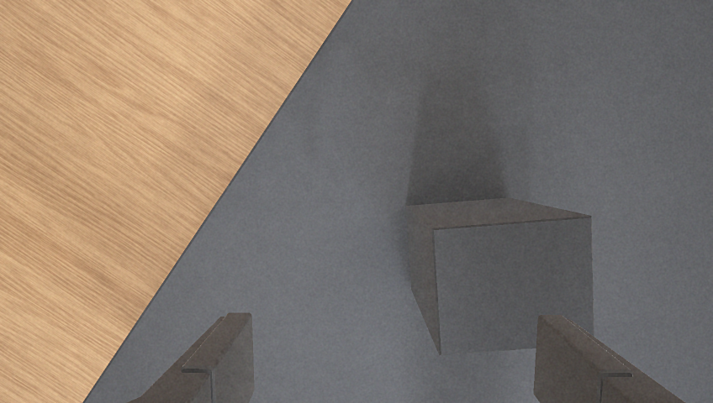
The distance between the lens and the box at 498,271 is 17 cm.
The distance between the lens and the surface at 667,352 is 28 cm.
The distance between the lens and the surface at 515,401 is 28 cm.
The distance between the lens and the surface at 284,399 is 28 cm.
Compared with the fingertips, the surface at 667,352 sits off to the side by 21 cm right.
